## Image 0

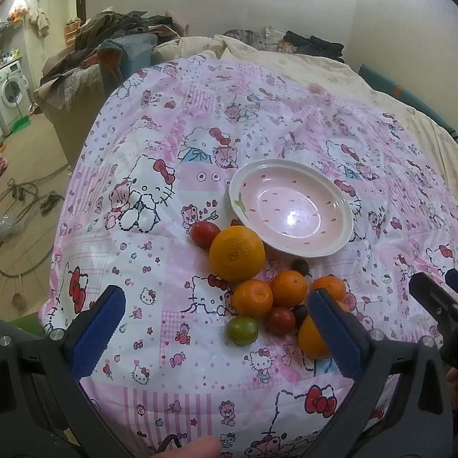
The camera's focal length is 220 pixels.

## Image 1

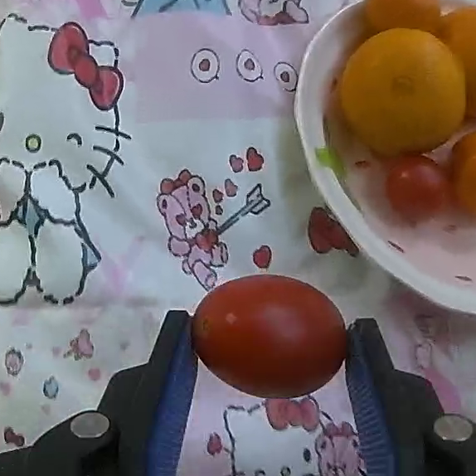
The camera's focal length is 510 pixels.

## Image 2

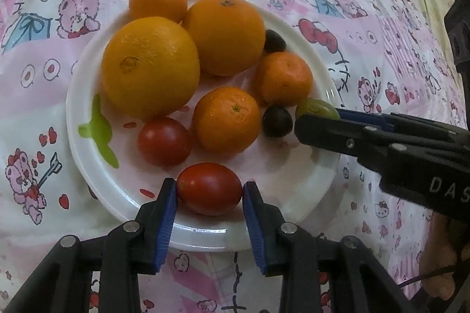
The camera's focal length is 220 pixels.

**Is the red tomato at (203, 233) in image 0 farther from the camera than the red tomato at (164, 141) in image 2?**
yes

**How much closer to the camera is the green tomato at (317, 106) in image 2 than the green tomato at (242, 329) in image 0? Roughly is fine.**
6 cm

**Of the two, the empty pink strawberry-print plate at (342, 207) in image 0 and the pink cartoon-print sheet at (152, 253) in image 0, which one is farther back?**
the empty pink strawberry-print plate

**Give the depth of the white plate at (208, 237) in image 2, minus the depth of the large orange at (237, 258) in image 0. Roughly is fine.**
-11 cm

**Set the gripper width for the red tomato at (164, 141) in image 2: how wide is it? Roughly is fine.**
~3 cm

